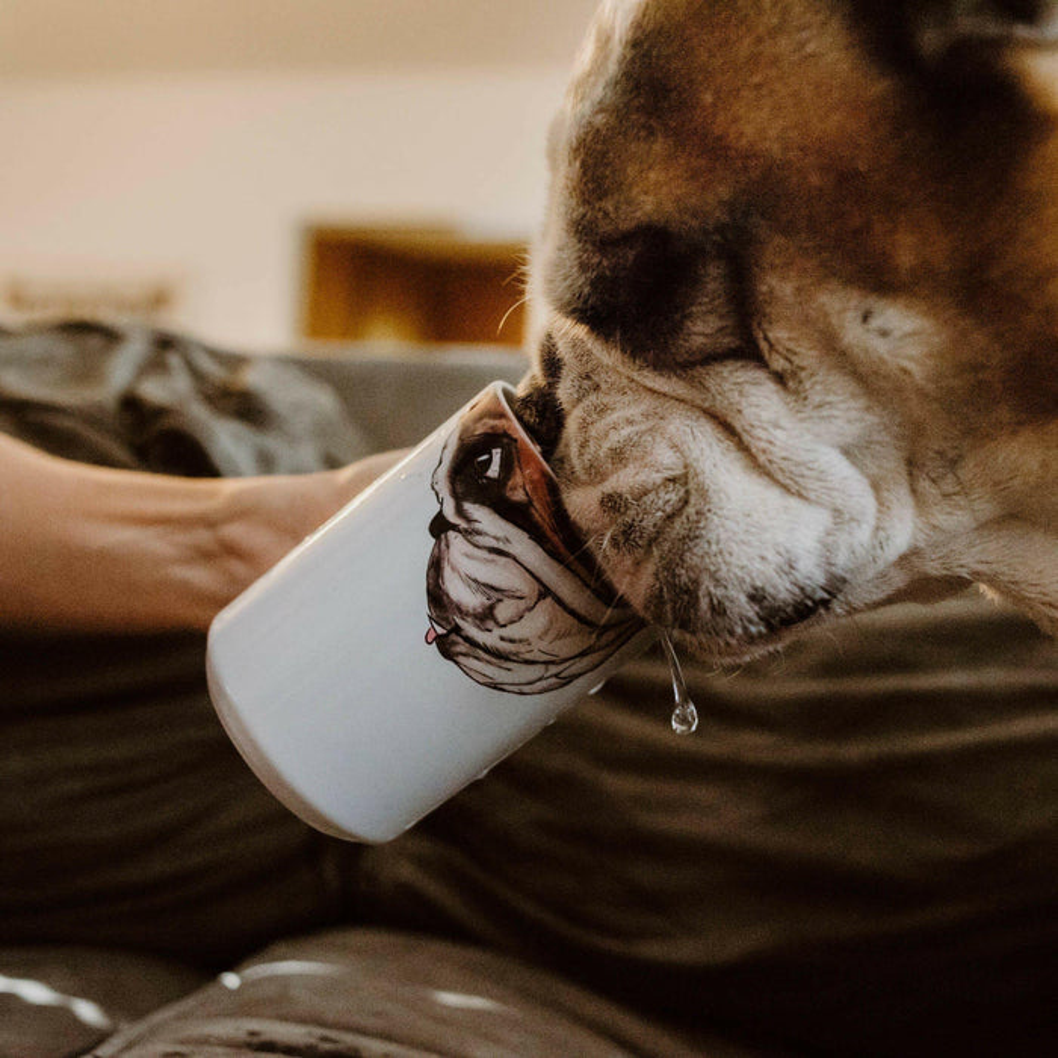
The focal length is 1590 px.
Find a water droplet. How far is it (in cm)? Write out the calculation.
Position in the image: (679, 692)
Edge pixels: (665, 632), (689, 733)
Size in the image = sqrt((689 - 665)**2 + (733 - 632)**2) = 104 px
Physical size ~ 3.1 cm
Depth = focal length * physical size / size in the image = 1590 * 3.1 / 104 = 47.4 cm
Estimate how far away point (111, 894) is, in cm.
63.1
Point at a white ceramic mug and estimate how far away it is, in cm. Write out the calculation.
Position in the image: (416, 632)
Edge pixels: (266, 782), (556, 491)
Size in the image = sqrt((556 - 266)**2 + (782 - 491)**2) = 411 px
Physical size ~ 10.9 cm
Depth = focal length * physical size / size in the image = 1590 * 10.9 / 411 = 42.2 cm
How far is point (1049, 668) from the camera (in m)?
0.58
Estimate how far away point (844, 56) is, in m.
0.41
